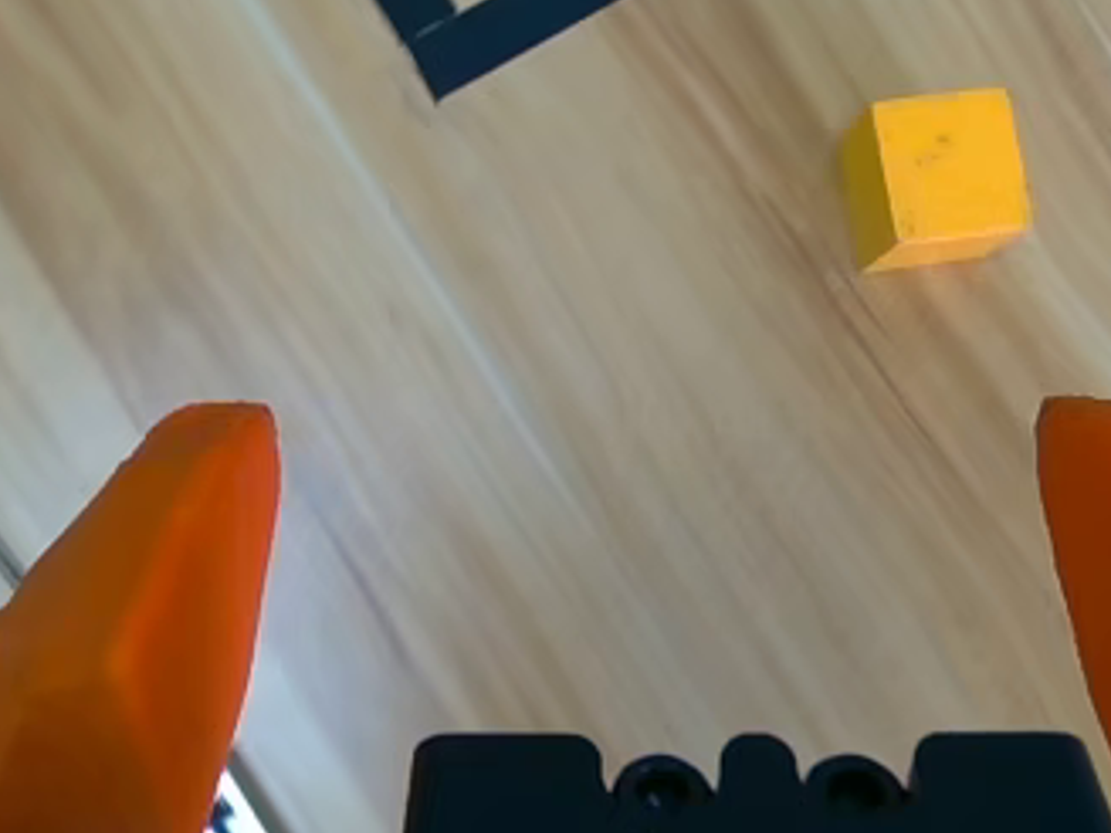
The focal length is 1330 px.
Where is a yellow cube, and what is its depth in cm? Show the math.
Location: (933, 160)
Opposite edges: (849, 189), (1024, 167)
Size in pixels = √((1024 - 849)² + (189 - 167)²) = 176 px
Physical size ≈ 4.8 cm
Distance = focal length × physical size / size in pixels = 1330 × 4.8 / 176 = 36.3 cm
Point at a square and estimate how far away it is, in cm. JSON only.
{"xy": [458, 42], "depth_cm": 38.8}
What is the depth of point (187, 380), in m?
0.368
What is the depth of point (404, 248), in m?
0.379
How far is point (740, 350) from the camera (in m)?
0.386
